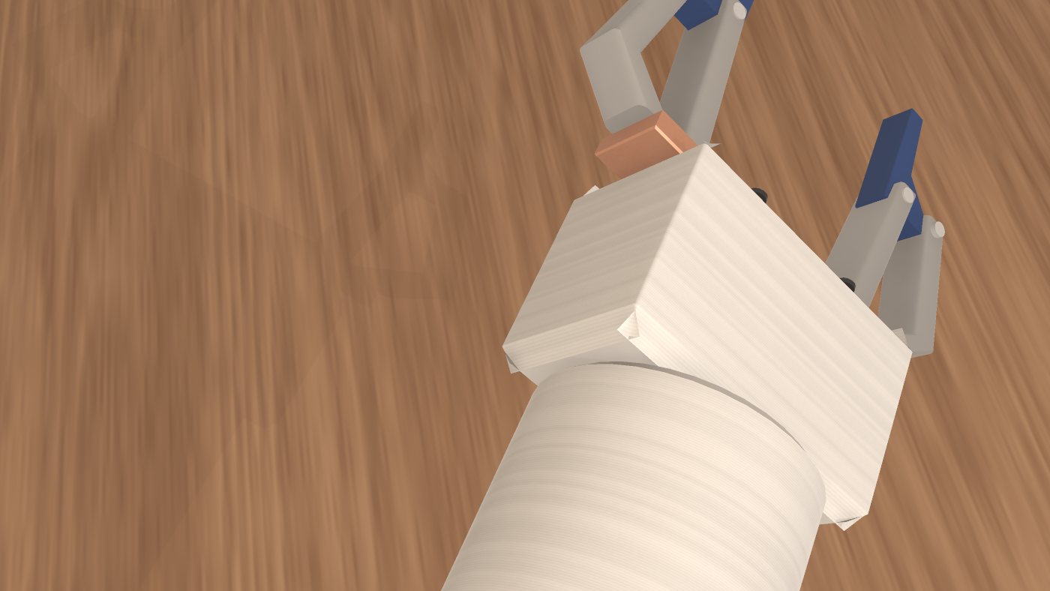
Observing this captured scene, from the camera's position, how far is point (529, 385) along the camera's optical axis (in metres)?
0.53

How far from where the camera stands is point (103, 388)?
53.2 centimetres

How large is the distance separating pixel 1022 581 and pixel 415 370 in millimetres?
258

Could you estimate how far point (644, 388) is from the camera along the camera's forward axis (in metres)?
0.25

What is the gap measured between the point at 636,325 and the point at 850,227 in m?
0.12

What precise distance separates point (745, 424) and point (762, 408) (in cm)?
2.0

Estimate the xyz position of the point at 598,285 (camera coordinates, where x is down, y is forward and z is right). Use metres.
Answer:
(-0.002, 0.269, 0.016)

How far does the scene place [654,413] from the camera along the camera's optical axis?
0.25 m

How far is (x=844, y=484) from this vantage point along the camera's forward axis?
0.912 feet

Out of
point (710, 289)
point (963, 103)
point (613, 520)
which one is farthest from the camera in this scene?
point (963, 103)

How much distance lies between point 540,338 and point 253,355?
0.29 m

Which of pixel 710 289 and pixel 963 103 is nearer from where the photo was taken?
pixel 710 289

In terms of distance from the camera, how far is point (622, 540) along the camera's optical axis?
23.2 centimetres

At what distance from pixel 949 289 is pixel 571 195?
0.18 m

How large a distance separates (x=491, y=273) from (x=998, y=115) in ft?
0.88

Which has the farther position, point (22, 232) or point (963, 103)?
point (963, 103)

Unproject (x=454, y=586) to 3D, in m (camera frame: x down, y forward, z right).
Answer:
(0.057, 0.244, -0.014)

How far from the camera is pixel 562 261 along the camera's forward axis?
29.1 centimetres

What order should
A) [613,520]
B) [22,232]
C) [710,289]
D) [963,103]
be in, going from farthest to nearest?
[963,103], [22,232], [710,289], [613,520]

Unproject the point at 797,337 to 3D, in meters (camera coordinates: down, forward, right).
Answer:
(0.009, 0.279, 0.061)

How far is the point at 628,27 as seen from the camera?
11.47 inches

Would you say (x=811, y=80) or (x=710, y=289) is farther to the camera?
(x=811, y=80)

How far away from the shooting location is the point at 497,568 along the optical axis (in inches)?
9.31
